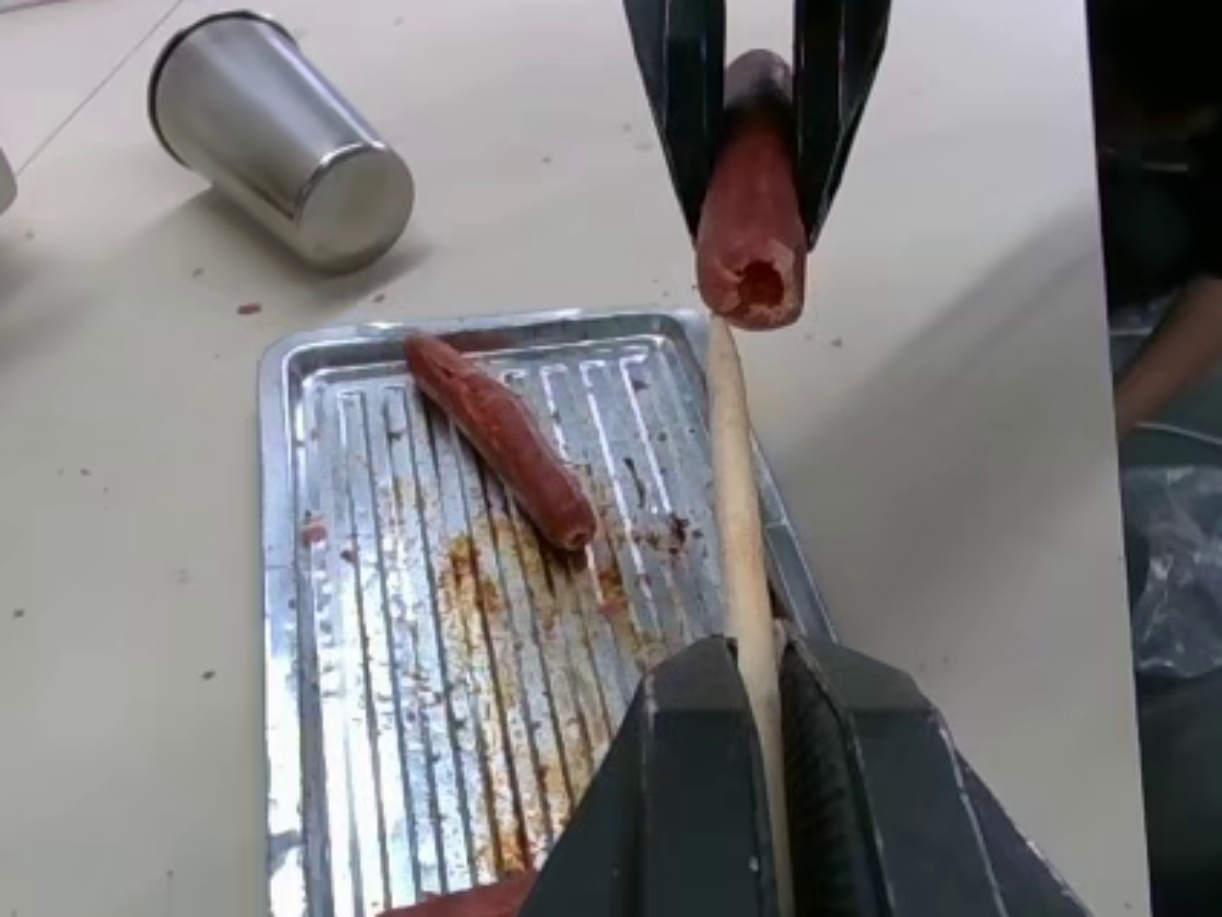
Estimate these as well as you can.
If the image is split into two equal columns numbered 0 and 1 from the right, which holds the steel cup, column 0 or column 1?
A) column 0
B) column 1
-> B) column 1
To slide the steel cup toward the centre of the photo, which side of it should you push on, left or right?
A) right
B) left
-> B) left
